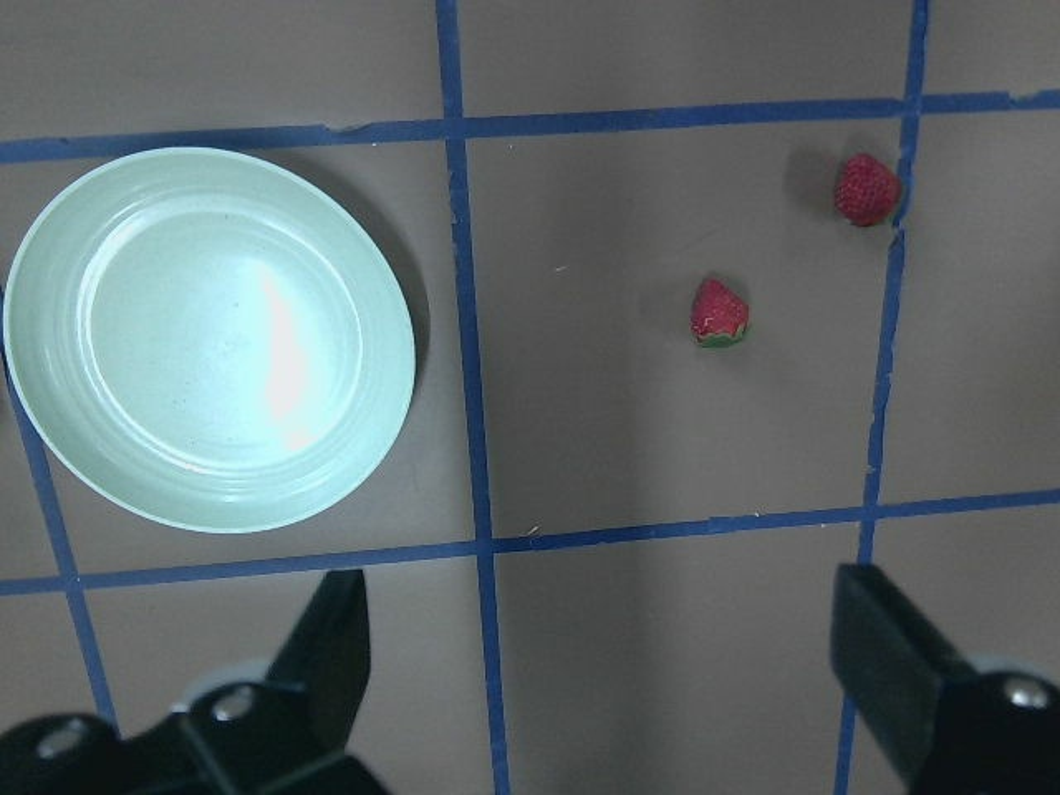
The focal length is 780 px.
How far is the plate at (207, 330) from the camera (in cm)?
36.8
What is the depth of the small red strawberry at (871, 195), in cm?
39.6
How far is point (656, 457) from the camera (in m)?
0.458
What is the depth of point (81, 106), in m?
0.371
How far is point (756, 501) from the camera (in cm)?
47.3
